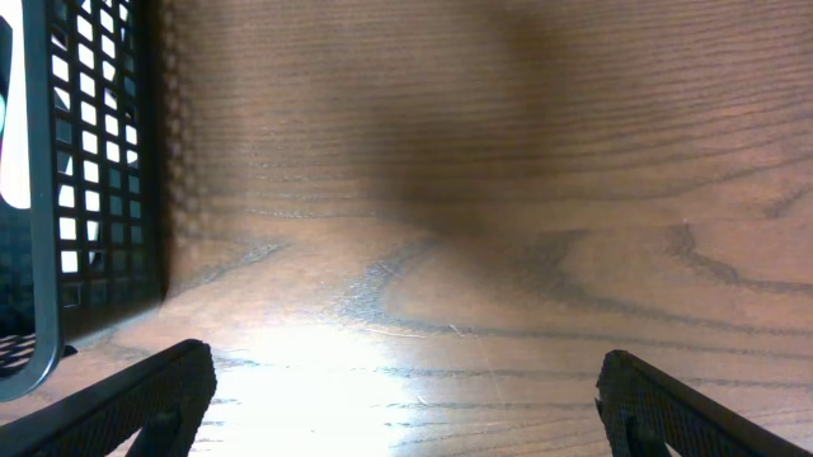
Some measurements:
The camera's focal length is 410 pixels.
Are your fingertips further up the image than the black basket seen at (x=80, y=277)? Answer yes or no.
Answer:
no
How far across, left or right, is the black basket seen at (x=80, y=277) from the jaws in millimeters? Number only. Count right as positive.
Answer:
-124
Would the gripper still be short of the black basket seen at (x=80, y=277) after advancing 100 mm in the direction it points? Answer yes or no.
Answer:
no
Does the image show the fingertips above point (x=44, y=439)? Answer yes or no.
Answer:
yes
